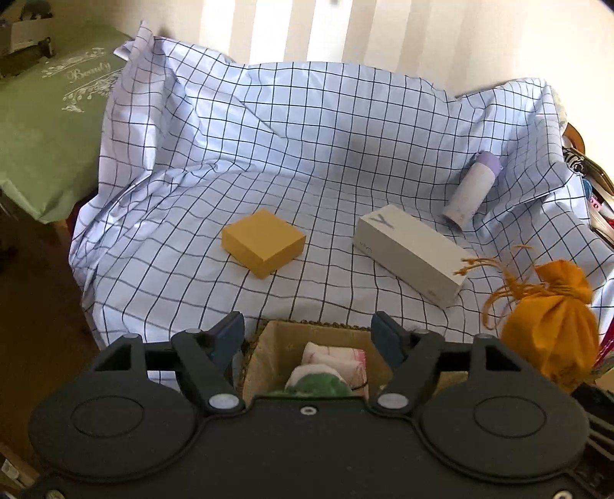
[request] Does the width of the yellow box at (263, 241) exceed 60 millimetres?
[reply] yes
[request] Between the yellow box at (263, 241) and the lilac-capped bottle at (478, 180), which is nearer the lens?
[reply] yellow box
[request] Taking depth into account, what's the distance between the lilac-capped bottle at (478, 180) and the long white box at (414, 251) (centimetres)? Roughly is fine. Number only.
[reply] 28
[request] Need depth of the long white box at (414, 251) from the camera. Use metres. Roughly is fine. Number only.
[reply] 0.37
